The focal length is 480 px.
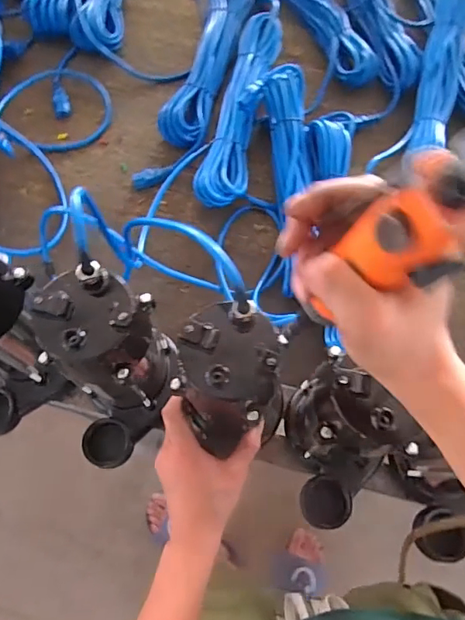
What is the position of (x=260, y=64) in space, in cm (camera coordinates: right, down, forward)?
(4.5, -39.0, 75.8)

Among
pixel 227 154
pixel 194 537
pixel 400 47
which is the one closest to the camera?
pixel 194 537

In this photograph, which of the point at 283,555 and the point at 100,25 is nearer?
the point at 100,25

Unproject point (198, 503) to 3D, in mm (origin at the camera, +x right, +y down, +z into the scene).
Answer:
(-32, 181, 452)

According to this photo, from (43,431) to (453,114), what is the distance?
1.245 m

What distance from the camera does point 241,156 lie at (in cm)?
69.7

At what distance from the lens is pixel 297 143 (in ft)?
2.249

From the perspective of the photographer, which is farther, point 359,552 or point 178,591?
point 359,552

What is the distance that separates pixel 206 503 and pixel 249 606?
0.746 feet

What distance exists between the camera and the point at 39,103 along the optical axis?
78.9 centimetres

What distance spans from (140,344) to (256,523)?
1.020m

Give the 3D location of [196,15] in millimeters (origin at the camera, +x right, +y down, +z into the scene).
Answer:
(-65, -535, 869)

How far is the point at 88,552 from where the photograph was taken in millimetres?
1275

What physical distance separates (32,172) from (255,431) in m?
0.524

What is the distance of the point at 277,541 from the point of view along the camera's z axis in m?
1.289

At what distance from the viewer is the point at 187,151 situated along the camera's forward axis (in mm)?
715

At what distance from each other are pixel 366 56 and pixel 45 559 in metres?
1.499

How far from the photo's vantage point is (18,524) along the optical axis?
1.370 metres

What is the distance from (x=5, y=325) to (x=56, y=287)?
81 millimetres

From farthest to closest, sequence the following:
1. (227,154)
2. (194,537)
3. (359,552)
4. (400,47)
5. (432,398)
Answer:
1. (359,552)
2. (400,47)
3. (227,154)
4. (194,537)
5. (432,398)

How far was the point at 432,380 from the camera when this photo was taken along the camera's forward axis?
0.843 feet

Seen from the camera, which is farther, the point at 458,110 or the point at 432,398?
the point at 458,110

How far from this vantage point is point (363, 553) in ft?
3.836
